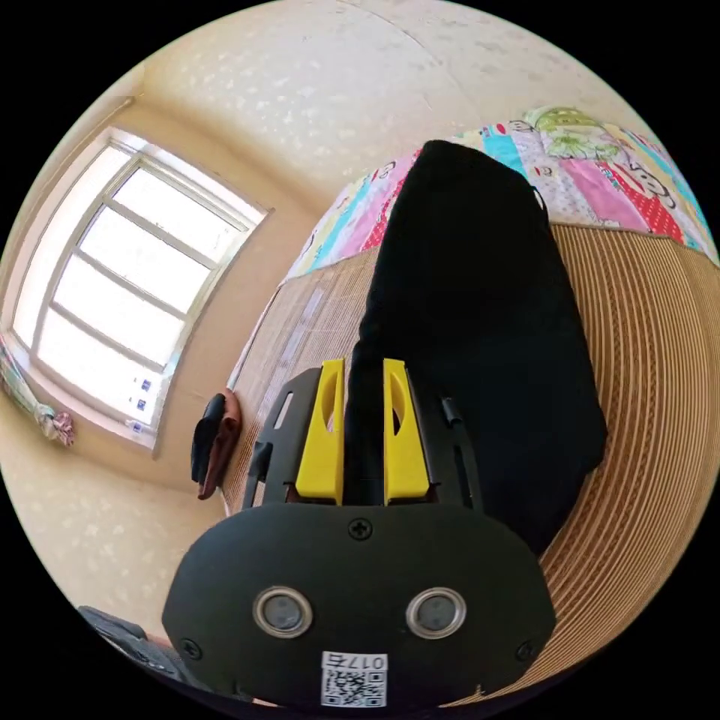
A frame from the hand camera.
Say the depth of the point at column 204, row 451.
45.7 centimeters
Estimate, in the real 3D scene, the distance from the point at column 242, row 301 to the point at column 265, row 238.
42.7 centimeters
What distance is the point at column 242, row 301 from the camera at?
106.9 centimeters
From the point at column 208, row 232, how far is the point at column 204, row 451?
139.6 centimeters
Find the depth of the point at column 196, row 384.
98.3 centimeters
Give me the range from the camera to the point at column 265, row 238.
107.2 centimeters
